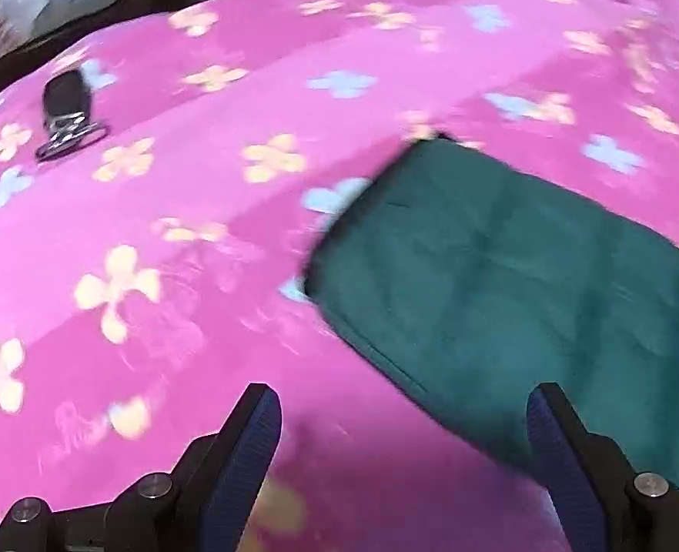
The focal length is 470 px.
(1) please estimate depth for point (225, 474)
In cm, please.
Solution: Depth: 8.3 cm.
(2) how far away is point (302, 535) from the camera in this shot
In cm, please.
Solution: Approximately 13.7 cm.
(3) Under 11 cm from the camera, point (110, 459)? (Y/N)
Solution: N
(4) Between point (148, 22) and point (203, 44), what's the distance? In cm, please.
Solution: They're about 7.5 cm apart.
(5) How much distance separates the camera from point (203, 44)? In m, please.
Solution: I'd say 0.321 m.
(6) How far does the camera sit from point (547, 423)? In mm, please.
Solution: I'd say 95 mm.
